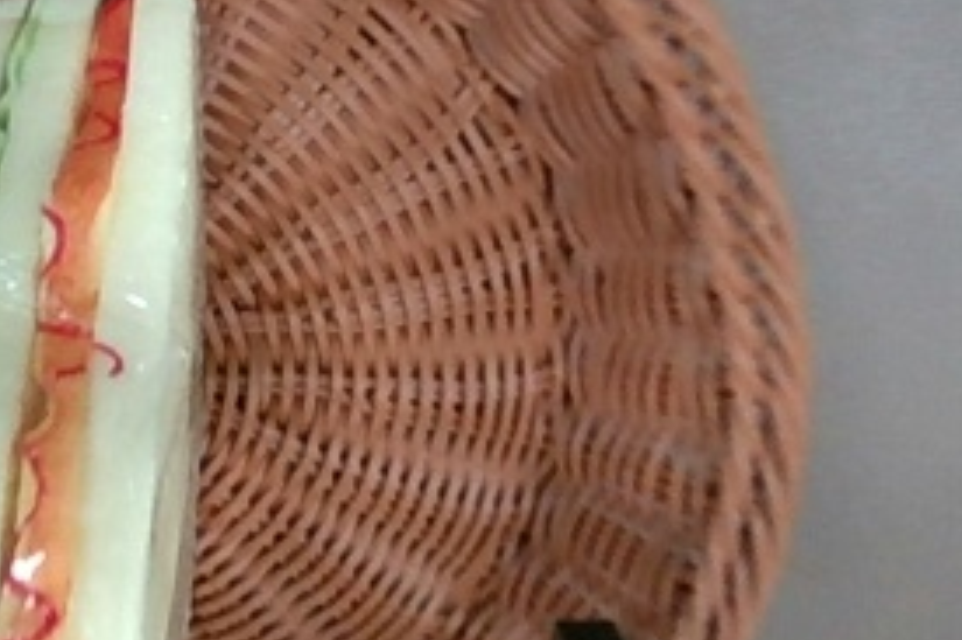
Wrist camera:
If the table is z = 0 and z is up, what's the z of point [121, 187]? 3.0 inches
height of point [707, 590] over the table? 2.4 inches
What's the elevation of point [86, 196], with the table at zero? 3.1 inches
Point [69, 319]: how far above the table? 3.7 inches
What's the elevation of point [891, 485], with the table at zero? 0.0 inches
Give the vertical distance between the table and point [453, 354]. 0.7 inches
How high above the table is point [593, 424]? 0.9 inches
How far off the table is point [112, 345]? 3.8 inches
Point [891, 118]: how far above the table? 0.0 inches
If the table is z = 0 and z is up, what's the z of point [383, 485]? 0.7 inches
